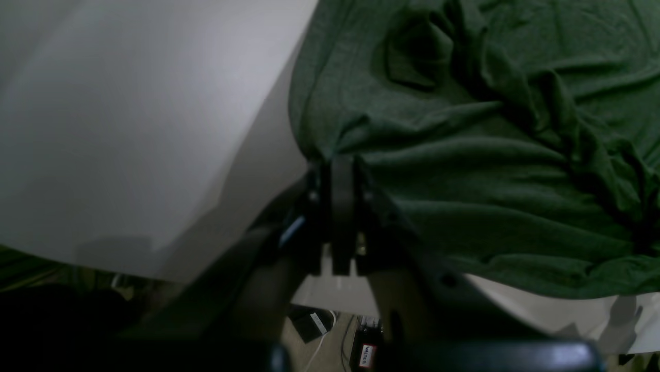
Q: So how far is the surface at x=246, y=191 from the surface at x=287, y=186? Answer in millimeters. A rough figure will do. Tell me briefly.
A: My estimate is 34 millimeters.
Q: For this image, determine the depth of the surface at x=351, y=183. Answer in millimeters. A rough figure will do. Tell me briefly.
A: Somewhere near 105 millimeters.
Q: In this picture, how far from the camera is the surface at x=153, y=238? Answer in millimeters. A rough figure will do. Tell me briefly.
A: About 227 millimeters from the camera.
Q: Is the surface at x=152, y=197 out past 140 millimeters from the camera?
A: yes
Q: Give the 3D distance separating the surface at x=83, y=142 and the surface at x=153, y=238. Answer in millimeters. A rough figure will do. Tell me briefly.
A: That's roughly 95 millimeters.
Q: How far away from the viewer does the surface at x=287, y=186 sit? Answer in millimeters. A rough figure will do. Tell me briefly.
A: 238 millimeters.
